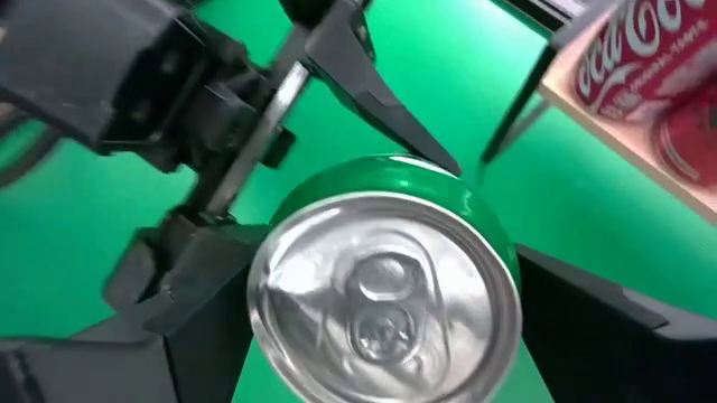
Is 0.16m more than the distance from the fingertips to the red Coca-Cola can at (648, 61)? (yes/no)

No.

